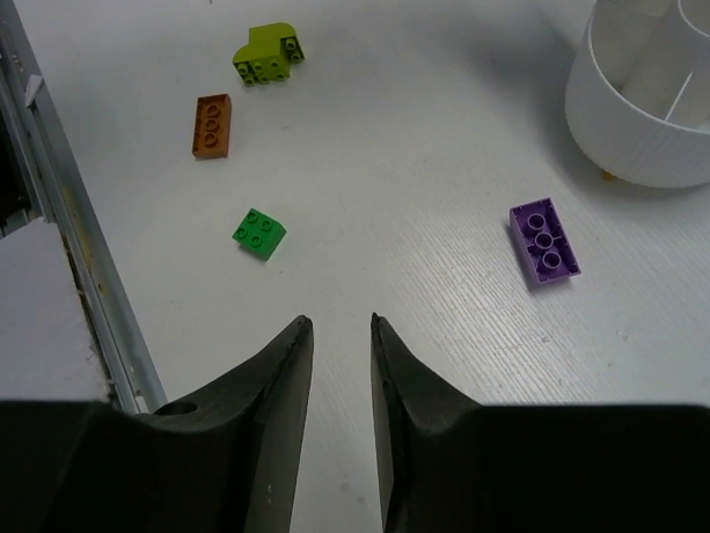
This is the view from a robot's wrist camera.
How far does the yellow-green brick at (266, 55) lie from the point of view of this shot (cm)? Roughly 43.0 cm
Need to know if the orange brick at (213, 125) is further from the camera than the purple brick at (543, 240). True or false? True
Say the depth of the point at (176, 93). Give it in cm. Roughly 47.9 cm
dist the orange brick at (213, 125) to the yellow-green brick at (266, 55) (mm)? Roughly 84 mm
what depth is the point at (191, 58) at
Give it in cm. Roughly 49.0 cm
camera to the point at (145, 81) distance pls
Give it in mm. Roughly 492 mm
